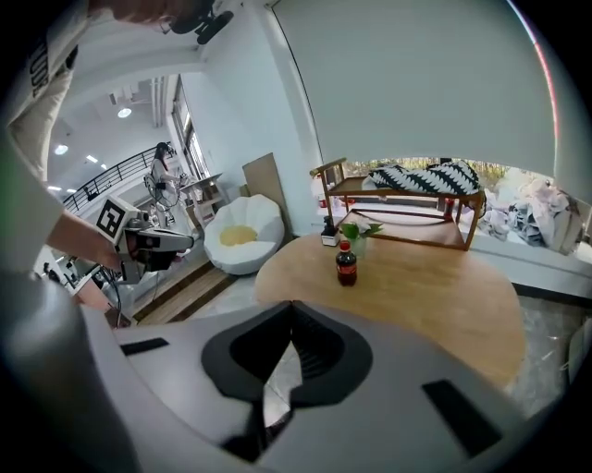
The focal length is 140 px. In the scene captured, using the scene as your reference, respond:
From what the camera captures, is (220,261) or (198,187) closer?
(220,261)

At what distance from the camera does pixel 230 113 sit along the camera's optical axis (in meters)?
1.20

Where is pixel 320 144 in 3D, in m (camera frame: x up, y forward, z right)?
(0.742, 1.031, 0.204)

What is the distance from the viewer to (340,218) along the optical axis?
1.06m

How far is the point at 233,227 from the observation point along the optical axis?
1.48 meters

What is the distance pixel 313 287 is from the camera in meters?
0.47

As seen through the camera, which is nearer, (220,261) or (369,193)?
(369,193)

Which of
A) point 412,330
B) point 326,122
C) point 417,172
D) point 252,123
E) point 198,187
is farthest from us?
point 198,187

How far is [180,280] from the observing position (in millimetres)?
1179

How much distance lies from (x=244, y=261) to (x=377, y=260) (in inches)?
38.82

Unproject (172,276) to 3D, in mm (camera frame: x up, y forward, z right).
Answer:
(-477, 1256, -1393)

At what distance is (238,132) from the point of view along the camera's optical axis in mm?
1298

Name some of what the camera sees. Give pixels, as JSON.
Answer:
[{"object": "table", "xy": [435, 297]}]

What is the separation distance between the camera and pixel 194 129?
1983 millimetres

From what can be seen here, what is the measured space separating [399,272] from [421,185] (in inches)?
11.91

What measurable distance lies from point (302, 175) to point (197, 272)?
1430mm

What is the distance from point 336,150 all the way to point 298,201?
54.7cm

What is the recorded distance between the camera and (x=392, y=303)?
1.084ft
